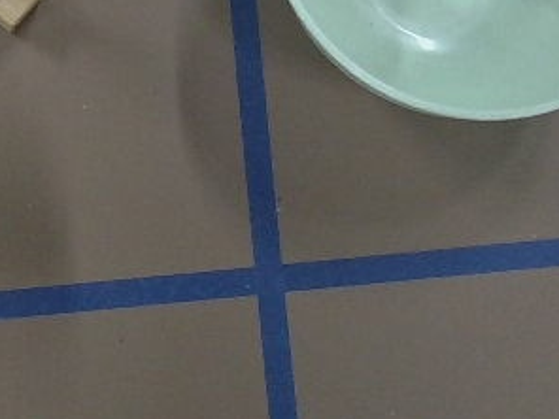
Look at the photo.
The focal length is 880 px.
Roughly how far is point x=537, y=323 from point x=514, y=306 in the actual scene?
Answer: About 1.0 cm
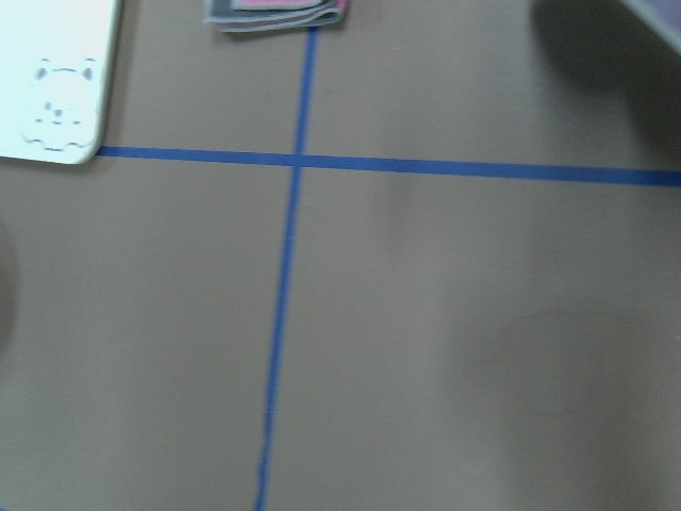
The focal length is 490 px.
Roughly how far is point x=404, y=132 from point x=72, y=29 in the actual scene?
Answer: About 38.9 cm
